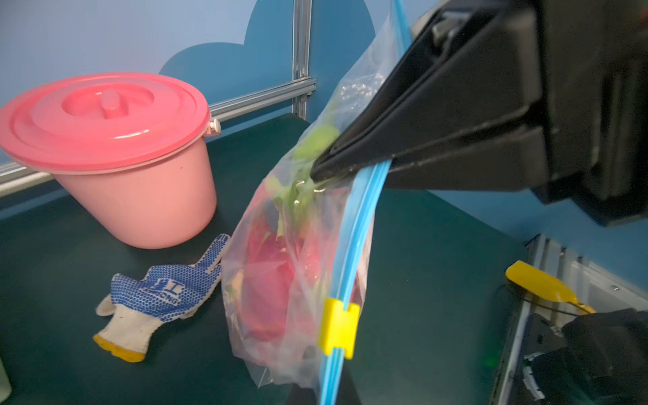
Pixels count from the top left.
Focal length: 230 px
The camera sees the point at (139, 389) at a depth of 253 mm.
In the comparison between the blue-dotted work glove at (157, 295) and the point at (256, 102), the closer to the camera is the blue-dotted work glove at (157, 295).
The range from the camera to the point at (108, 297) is 302 mm.
